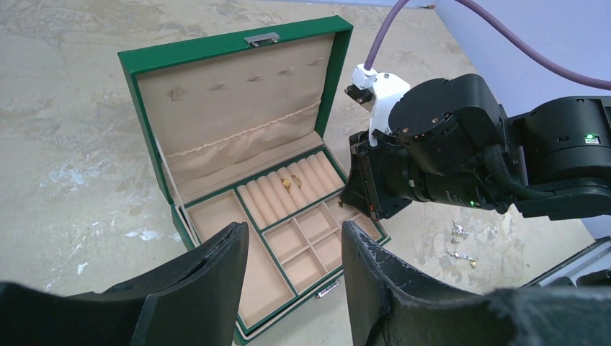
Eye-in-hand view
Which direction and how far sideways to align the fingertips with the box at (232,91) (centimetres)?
Left by 7.0 centimetres
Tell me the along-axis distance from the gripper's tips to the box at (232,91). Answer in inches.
~7.5 inches
